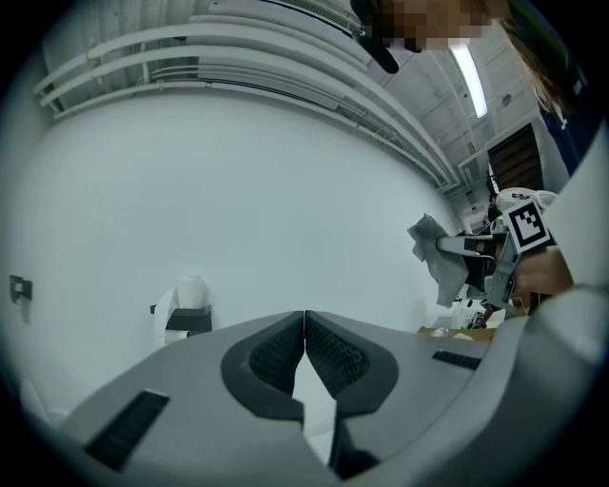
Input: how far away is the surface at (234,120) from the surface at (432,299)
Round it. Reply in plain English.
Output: About 92 inches apart.
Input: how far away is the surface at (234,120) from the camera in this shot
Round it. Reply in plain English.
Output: It's 33 inches away.
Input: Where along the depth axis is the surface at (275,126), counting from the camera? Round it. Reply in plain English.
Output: The camera is 38 inches from the surface at (275,126).
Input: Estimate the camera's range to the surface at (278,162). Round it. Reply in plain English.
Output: Estimated at 34 inches.
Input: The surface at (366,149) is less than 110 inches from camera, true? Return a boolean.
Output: True
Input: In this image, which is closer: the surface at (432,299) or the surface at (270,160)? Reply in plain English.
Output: The surface at (270,160) is in front.
